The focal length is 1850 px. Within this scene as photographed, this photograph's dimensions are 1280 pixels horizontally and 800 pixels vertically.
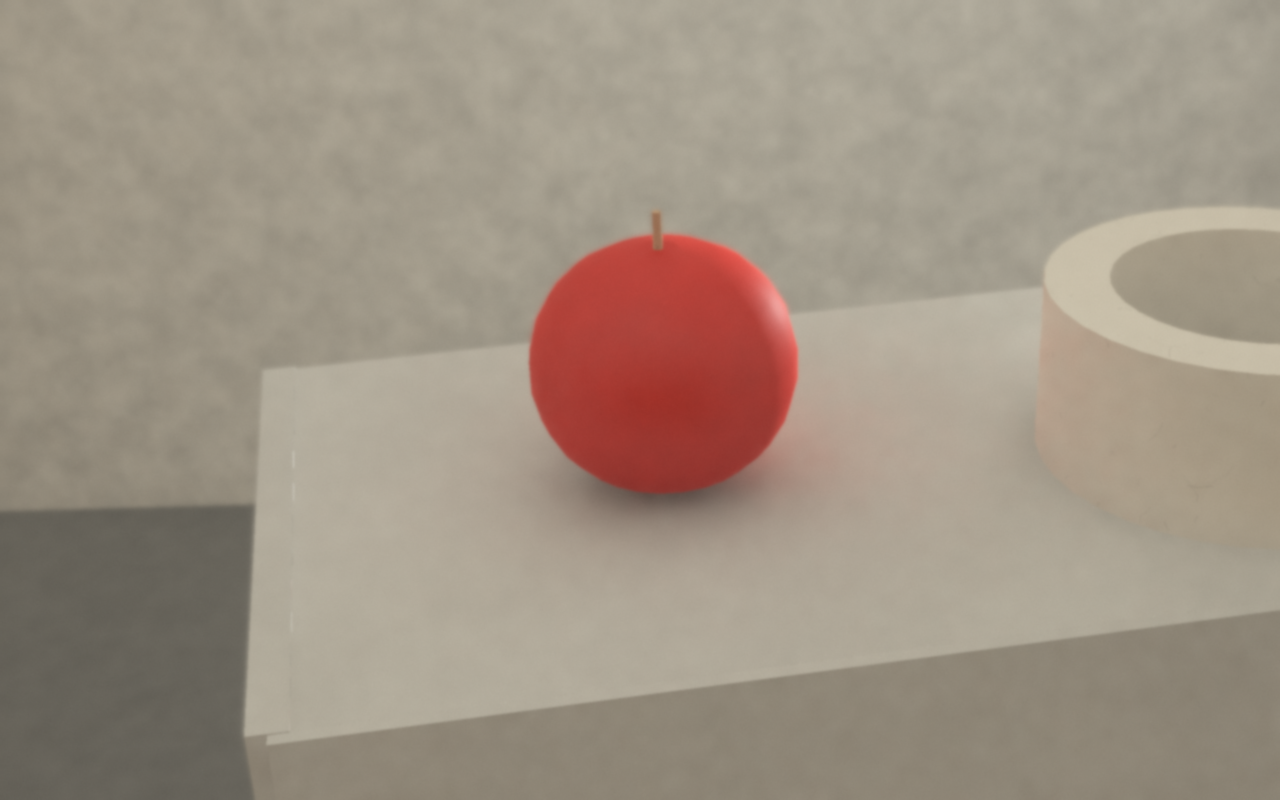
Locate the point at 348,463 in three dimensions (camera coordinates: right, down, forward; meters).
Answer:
(-0.082, 0.018, 0.520)

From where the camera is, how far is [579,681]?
0.421m

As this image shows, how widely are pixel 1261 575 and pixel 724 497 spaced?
13.7cm

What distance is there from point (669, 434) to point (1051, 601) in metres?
0.101

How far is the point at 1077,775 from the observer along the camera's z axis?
0.447m

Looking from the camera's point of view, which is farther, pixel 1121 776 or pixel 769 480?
pixel 769 480

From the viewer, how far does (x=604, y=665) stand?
1.400 feet

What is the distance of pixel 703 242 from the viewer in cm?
48.4

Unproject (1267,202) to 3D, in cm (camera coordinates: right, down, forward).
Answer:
(99.6, -31.3, 293.0)

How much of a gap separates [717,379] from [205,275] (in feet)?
8.813

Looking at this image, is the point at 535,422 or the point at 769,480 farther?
the point at 535,422

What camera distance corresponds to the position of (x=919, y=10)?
280.6 centimetres

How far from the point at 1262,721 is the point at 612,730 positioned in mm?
160

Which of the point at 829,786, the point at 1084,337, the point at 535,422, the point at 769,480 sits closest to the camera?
the point at 829,786

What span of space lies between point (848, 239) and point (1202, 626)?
257.2 cm

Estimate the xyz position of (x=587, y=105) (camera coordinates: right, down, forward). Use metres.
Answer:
(-0.082, -0.460, 2.887)

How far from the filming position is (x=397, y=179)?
2951 millimetres

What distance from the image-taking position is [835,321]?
590 mm

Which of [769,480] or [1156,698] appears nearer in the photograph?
[1156,698]

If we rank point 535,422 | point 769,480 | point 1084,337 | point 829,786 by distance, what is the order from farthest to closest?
1. point 535,422
2. point 769,480
3. point 1084,337
4. point 829,786

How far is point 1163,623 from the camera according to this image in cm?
43.1

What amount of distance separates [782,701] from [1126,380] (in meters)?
0.120

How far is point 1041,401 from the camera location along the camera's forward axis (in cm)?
50.1
